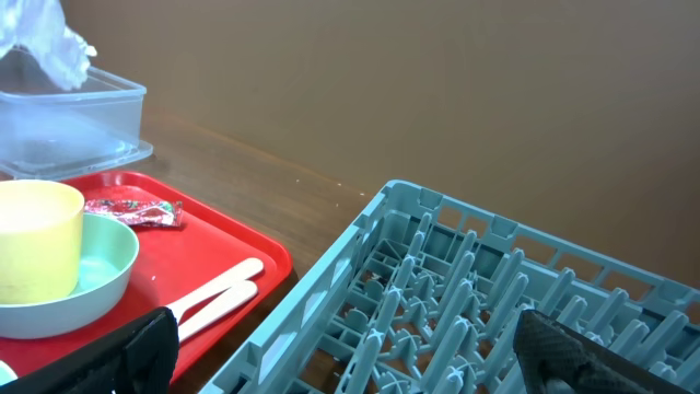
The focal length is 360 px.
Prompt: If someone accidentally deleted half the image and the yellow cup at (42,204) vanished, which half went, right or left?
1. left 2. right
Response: 1

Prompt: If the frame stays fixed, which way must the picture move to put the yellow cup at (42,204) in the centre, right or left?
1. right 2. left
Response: 1

